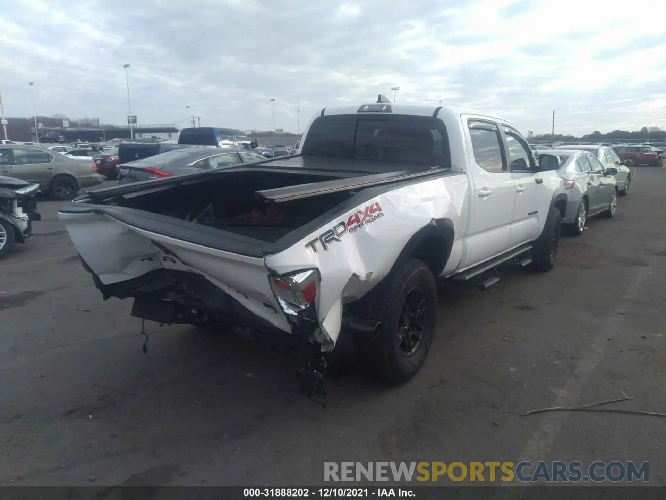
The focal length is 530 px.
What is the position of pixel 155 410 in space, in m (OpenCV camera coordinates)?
(-1.27, 1.15, 3.78)

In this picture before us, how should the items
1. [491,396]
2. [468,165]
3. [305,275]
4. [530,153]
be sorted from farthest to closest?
[530,153]
[468,165]
[491,396]
[305,275]

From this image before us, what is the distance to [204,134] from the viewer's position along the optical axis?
21.0 meters

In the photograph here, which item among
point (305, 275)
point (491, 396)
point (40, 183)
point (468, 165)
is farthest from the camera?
point (40, 183)

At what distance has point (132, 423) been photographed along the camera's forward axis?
360cm

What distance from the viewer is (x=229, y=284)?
3.18m

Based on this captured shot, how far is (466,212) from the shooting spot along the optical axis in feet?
15.7

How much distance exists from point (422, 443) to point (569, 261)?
586cm

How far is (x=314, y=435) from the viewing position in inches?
136

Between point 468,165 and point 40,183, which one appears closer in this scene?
point 468,165

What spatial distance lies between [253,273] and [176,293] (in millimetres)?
1053

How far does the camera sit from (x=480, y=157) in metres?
5.26

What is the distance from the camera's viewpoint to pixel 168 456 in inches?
127

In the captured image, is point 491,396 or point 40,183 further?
point 40,183

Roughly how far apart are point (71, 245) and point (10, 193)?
1285 mm

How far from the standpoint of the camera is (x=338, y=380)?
4203 mm

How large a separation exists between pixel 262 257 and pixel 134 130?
232 feet

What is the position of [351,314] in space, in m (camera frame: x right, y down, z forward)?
(0.13, 0.46, 3.71)

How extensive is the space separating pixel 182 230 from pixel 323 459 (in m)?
1.63

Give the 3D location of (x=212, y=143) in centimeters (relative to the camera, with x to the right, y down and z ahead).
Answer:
(-471, -417, 2061)

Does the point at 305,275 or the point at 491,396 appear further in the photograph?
the point at 491,396

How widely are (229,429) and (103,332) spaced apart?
2.35 metres

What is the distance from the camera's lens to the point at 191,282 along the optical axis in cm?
363
